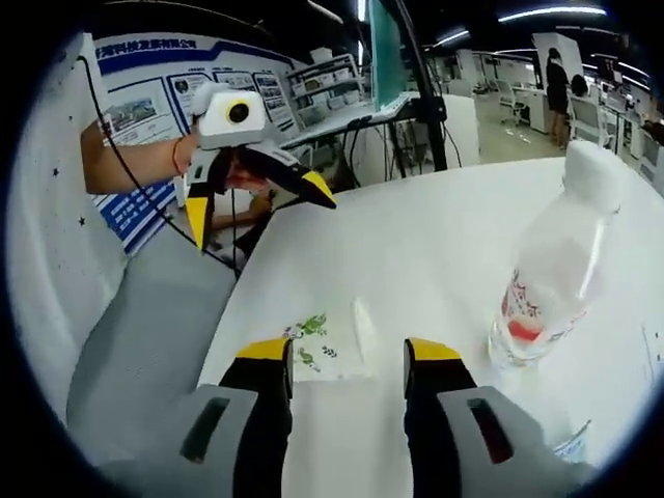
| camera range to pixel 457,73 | 304.9 cm |
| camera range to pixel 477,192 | 32.1 cm |
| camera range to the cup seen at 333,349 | 14.3 cm |
